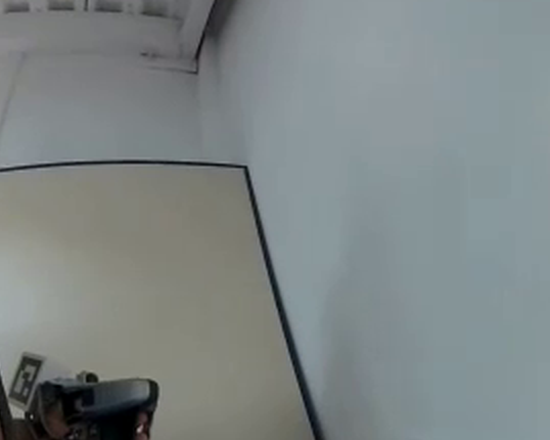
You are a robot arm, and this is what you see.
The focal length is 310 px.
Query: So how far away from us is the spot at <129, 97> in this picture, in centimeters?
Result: 161.3cm or so.
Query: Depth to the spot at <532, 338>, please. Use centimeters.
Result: Roughly 25.6cm.
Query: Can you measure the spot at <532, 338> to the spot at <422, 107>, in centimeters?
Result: That's roughly 38.1cm.
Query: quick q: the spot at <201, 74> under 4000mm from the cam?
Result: Yes
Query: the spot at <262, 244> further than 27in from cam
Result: Yes
